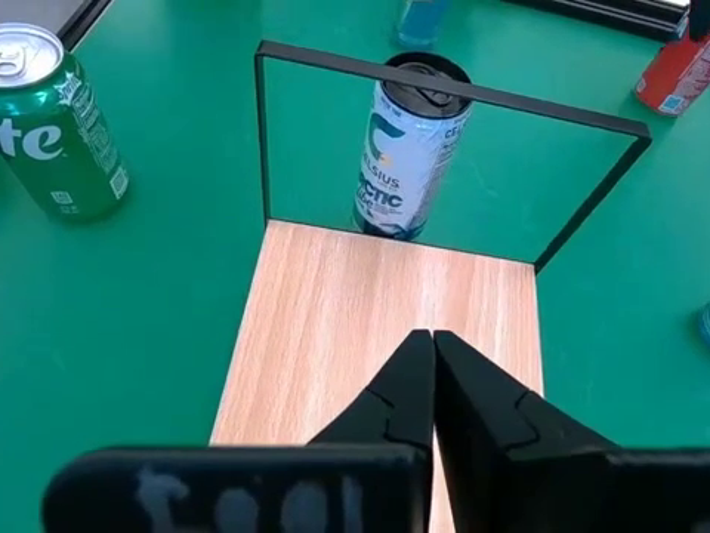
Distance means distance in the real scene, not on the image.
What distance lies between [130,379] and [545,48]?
56.1 centimetres

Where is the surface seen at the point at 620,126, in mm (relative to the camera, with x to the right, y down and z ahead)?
(132, -70, 230)

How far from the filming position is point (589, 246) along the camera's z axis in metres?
0.42

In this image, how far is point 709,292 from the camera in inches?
15.94

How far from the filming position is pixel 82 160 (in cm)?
32.2

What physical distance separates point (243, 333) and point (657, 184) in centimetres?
43.4

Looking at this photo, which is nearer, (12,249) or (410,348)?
(410,348)

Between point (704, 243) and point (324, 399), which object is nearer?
point (324, 399)

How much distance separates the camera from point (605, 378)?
350 millimetres

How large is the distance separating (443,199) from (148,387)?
0.27 metres

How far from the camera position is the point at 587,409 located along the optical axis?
0.34 meters

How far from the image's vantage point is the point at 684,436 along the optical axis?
332mm

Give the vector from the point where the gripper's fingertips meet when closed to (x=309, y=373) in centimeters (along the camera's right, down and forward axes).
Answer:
(-4.4, 4.4, 17.9)

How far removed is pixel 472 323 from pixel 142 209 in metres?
0.26

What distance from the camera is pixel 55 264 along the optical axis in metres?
0.35

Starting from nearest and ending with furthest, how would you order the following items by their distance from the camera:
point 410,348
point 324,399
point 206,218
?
point 410,348 < point 324,399 < point 206,218

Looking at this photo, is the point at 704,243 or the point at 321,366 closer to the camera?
the point at 321,366

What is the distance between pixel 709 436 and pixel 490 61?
1.391 feet

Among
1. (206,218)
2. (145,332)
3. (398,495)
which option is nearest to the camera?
(398,495)

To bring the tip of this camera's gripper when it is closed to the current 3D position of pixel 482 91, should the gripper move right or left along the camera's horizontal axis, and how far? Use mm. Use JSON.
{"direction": "right", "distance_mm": 44}

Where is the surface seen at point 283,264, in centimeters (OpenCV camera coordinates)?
(-4.7, -0.1, 32.1)

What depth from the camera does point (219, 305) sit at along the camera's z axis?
34.5 cm

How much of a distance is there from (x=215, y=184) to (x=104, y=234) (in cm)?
9.0

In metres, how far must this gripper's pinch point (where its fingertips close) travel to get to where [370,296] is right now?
0.21

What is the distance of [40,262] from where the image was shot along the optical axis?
0.35m

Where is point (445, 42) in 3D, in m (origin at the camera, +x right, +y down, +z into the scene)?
(0.105, -0.256, 0.544)

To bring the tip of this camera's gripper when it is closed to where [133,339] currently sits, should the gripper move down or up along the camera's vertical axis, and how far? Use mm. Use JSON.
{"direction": "down", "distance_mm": 29}
